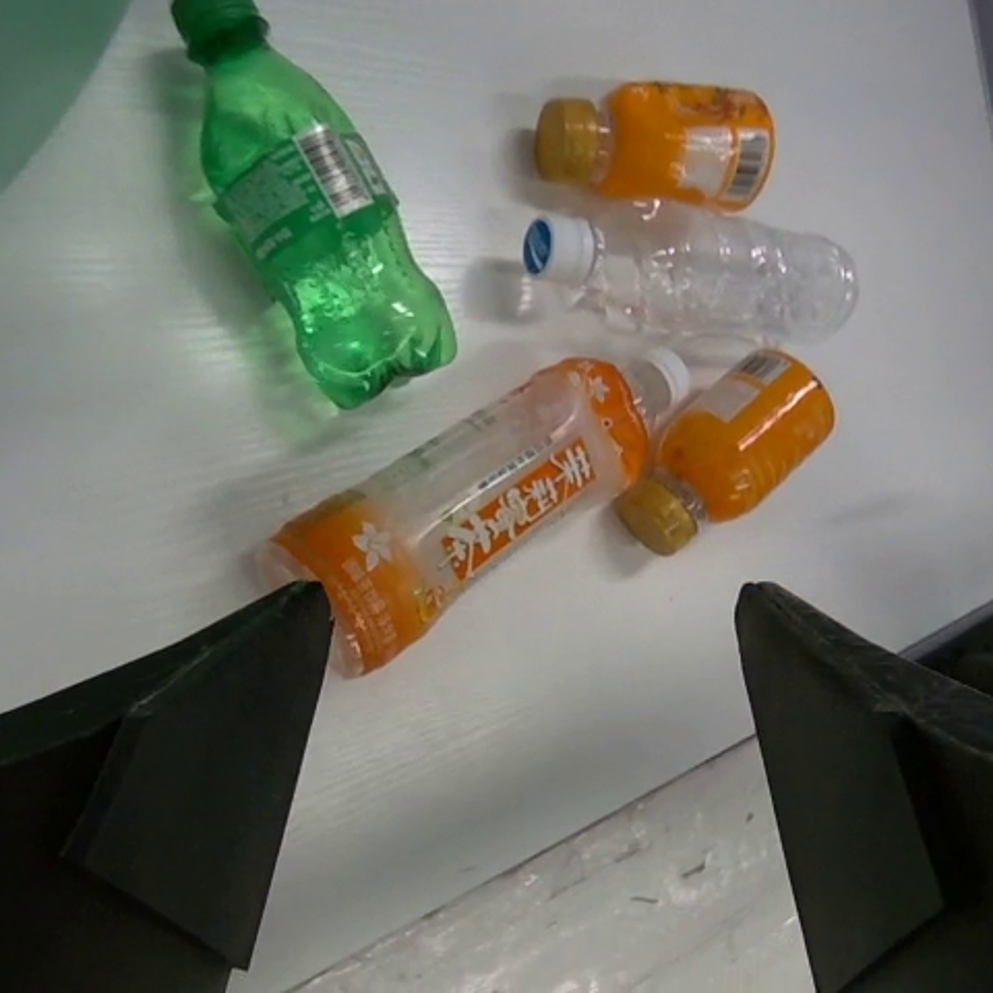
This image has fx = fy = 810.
If the two objects switched spots, which would shift right in the camera's view, the green bottle at column 305, row 197 or the orange bottle at column 687, row 143? Answer in JSON.
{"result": "the green bottle"}
If this photo is mirrored horizontally, which side of the orange bottle at column 687, row 143 will the green bottle at column 305, row 197 be on, left or right? Answer in JSON.
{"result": "right"}
